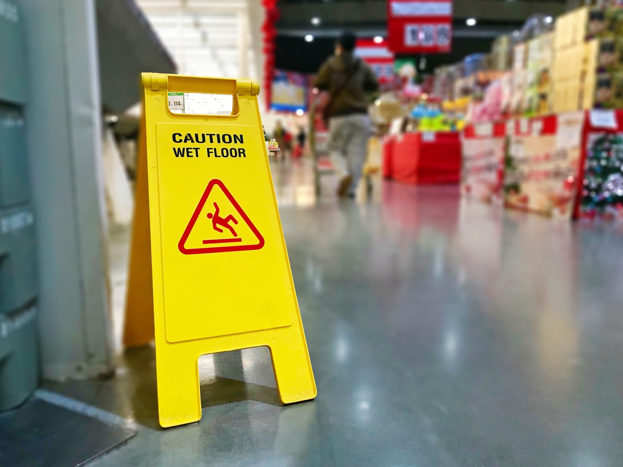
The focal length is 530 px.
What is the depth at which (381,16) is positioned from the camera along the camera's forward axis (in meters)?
14.5

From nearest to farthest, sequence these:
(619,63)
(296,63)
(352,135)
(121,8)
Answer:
(121,8), (619,63), (352,135), (296,63)

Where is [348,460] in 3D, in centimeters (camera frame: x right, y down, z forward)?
(7, 46, 106)

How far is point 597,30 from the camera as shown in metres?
3.95

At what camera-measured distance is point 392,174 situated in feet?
29.7

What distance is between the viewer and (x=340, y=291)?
7.26 feet

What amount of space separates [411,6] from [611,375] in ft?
26.1

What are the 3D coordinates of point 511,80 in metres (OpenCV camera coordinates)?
(1.99, -1.52, 5.25)

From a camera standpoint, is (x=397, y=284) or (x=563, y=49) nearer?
(x=397, y=284)

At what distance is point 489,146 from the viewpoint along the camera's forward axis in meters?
5.33

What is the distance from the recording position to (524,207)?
4.68 metres

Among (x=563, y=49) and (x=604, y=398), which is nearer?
(x=604, y=398)

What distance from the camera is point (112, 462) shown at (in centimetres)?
106

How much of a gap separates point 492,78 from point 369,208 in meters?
3.99

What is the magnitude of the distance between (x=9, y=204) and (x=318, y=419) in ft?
3.09

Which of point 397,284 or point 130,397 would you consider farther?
point 397,284

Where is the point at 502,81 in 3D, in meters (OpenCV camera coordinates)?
(1.99, -1.58, 5.49)

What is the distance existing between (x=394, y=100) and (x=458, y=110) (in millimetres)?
2780

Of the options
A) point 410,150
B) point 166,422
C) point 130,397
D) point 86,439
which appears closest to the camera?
point 166,422

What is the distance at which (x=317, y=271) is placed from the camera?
2535 millimetres

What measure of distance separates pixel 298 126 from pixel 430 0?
7.74 metres

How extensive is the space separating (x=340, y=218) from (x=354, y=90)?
1.48m

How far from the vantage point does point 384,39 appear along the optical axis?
49.6 feet
